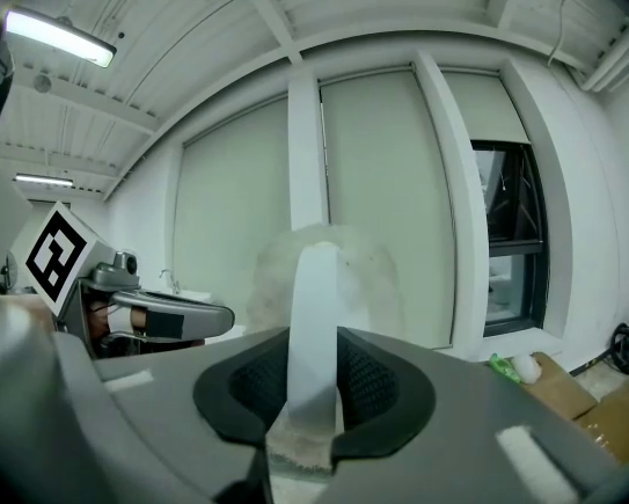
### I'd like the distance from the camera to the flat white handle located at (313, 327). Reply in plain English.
I'd estimate 0.09m.

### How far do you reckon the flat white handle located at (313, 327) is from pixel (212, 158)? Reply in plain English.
2.00m or so.

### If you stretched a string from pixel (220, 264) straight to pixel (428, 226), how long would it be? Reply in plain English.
Best guess: 1.62m.

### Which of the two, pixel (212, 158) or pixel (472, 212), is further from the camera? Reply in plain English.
Looks like pixel (212, 158).

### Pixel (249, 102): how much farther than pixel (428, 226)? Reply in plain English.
0.37m, approximately.

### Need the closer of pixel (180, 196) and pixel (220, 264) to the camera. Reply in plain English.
Going with pixel (220, 264).

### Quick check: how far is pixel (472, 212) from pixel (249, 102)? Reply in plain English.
That's roughly 1.96m.

